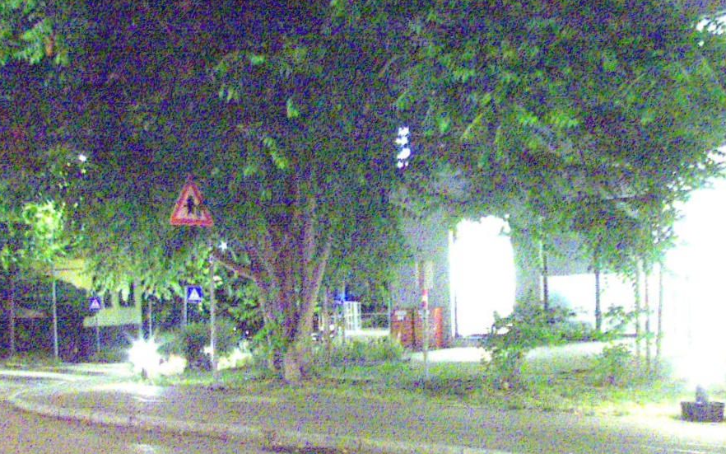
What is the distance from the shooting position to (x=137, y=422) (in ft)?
32.2

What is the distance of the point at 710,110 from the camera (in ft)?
33.0

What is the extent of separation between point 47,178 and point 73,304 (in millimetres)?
28518

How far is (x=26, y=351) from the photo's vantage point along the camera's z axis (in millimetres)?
35881

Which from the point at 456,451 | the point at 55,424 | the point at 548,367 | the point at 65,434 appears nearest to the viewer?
the point at 456,451

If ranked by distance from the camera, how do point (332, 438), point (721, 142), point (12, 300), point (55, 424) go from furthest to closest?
point (12, 300)
point (721, 142)
point (55, 424)
point (332, 438)

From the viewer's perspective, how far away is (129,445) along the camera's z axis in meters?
8.53

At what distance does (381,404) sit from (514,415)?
1.74m

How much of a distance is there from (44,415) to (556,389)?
7.16 m

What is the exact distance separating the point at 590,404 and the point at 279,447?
388 cm

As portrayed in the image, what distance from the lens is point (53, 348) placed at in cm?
3676

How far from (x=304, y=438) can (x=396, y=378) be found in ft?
18.8

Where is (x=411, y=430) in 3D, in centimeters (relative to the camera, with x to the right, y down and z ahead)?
(51, 209, 875)

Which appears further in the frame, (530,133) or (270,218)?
(270,218)

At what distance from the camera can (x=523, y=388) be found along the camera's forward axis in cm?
1163

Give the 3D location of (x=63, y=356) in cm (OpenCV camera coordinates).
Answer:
(-1452, 603, 3792)

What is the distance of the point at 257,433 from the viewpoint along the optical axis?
8901 mm

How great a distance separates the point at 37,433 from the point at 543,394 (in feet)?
21.5

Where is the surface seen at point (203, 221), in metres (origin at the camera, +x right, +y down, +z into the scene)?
(-2.41, -0.10, 12.26)

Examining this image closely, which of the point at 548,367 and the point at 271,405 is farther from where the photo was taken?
the point at 548,367

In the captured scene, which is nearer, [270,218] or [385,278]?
[270,218]

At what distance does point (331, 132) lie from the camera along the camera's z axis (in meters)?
10.4

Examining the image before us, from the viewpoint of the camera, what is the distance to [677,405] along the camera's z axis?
959 cm
